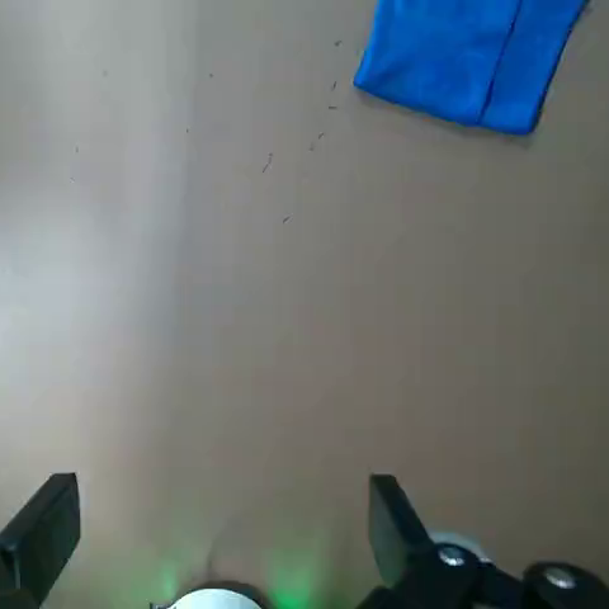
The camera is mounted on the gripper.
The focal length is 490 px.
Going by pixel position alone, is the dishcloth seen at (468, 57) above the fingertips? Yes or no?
Yes
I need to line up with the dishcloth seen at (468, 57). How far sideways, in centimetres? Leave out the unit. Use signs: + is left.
-20.1
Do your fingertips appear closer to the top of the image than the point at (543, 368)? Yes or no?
No
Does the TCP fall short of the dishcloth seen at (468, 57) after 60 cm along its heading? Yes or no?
No
